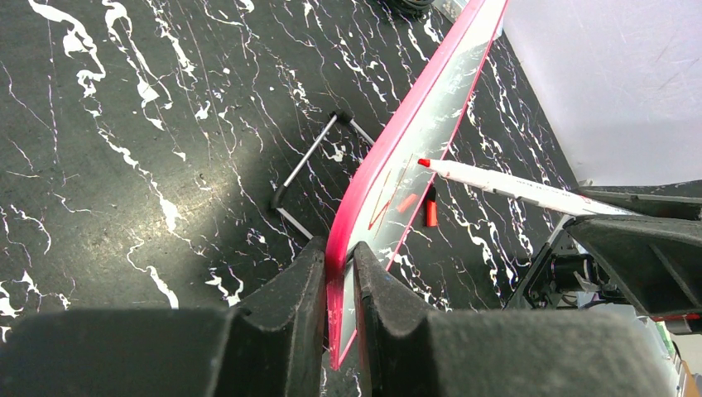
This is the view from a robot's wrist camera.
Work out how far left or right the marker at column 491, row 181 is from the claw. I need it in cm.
Best guess: 7 centimetres to the right.
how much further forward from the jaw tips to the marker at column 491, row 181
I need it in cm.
The marker at column 491, row 181: 3 centimetres.
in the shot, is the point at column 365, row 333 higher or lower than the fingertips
In the shot, the point at column 365, row 333 appears lower than the fingertips.
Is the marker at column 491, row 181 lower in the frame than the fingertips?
No.
